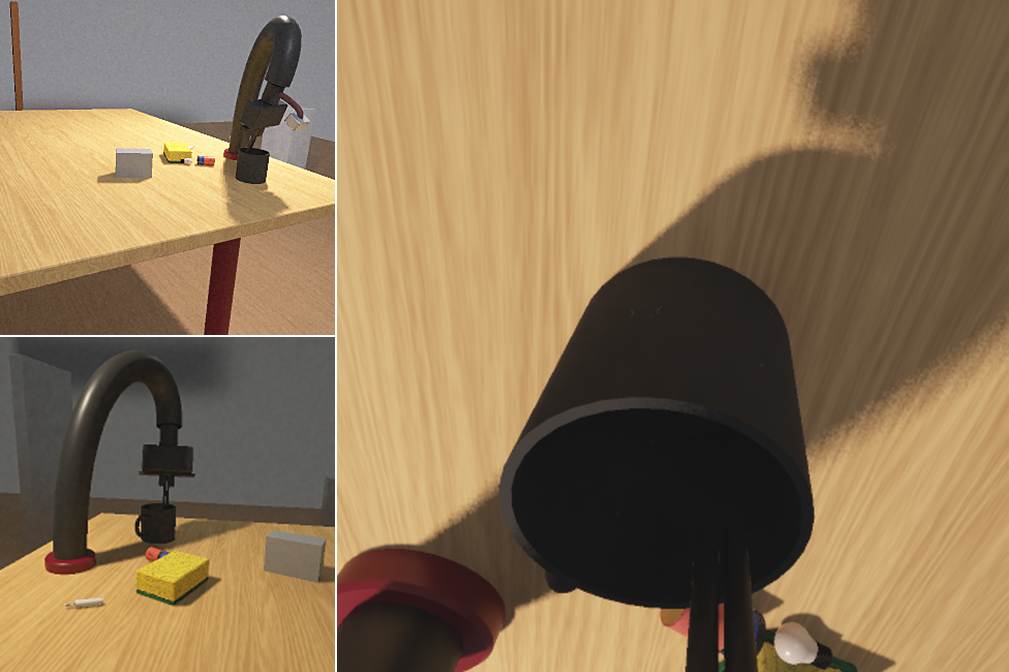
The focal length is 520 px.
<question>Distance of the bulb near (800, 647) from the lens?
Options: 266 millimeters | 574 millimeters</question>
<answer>266 millimeters</answer>
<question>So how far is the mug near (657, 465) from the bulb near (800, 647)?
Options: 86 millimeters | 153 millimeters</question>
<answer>153 millimeters</answer>
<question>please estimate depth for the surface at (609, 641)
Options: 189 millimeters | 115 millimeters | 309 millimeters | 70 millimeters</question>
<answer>309 millimeters</answer>
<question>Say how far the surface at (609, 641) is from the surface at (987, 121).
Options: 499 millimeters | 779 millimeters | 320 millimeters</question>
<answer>320 millimeters</answer>
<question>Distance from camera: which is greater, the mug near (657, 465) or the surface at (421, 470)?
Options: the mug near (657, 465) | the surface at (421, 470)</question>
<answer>the surface at (421, 470)</answer>
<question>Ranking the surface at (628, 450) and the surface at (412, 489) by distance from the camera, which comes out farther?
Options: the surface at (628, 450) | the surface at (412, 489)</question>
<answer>the surface at (412, 489)</answer>
